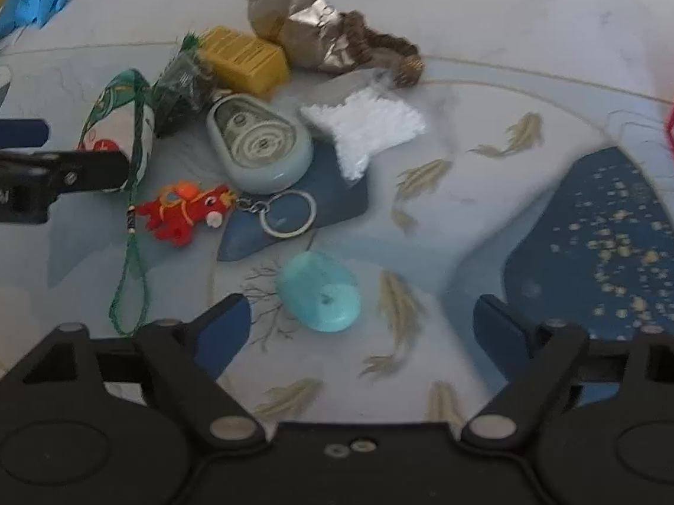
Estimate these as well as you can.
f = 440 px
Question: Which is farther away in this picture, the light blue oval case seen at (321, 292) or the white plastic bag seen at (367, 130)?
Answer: the white plastic bag

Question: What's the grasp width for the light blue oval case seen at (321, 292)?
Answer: roughly 4.0 cm

